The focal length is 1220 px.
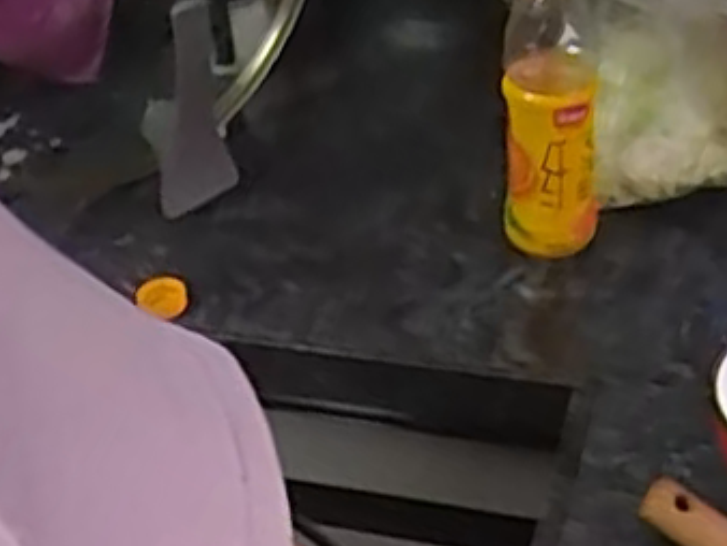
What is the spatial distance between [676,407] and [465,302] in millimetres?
167

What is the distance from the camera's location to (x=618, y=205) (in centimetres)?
88.5

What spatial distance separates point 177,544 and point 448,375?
1.634 ft

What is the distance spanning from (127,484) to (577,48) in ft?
1.98

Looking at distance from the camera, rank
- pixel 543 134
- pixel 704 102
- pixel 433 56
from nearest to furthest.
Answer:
pixel 543 134 → pixel 704 102 → pixel 433 56

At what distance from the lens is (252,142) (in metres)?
1.00

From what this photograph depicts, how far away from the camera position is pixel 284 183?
954mm

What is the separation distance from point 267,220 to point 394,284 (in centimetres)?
14.3

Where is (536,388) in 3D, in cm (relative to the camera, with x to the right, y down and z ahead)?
(10.4, 6.9, 72.7)

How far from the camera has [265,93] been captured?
1089 mm

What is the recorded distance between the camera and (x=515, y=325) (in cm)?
78.8

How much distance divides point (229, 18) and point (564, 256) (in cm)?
40.9

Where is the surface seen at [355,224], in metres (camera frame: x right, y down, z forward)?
(-0.005, -0.036, 0.895)

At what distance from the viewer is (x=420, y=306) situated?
0.81 m

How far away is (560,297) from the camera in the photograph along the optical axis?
79.3cm

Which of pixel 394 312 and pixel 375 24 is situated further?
pixel 375 24

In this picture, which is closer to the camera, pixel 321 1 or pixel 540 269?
pixel 540 269

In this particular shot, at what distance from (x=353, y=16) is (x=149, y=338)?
2.967 feet

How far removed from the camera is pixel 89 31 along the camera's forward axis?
1170 mm

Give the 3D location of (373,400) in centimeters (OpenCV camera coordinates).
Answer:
(0.7, 8.4, 79.9)

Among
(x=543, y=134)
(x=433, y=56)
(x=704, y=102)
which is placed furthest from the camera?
(x=433, y=56)

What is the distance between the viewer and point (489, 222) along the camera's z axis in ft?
2.87
